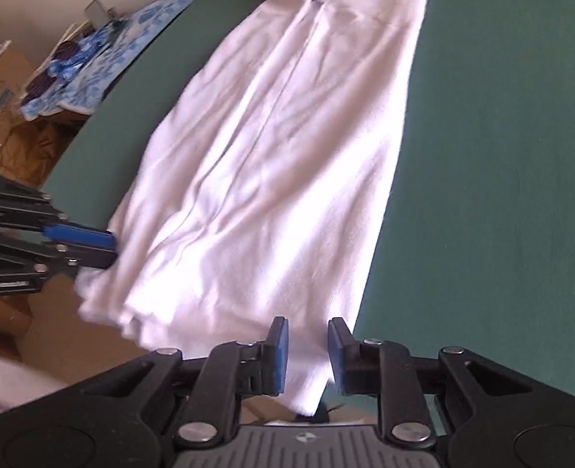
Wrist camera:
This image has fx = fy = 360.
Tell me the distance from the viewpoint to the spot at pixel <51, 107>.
~65.6 cm
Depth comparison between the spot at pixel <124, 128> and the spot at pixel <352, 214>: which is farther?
The spot at pixel <124, 128>
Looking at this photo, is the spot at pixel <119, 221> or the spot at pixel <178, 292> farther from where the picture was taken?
The spot at pixel <119, 221>
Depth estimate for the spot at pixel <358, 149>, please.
~23.4 cm
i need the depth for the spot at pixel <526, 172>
~20.2 cm
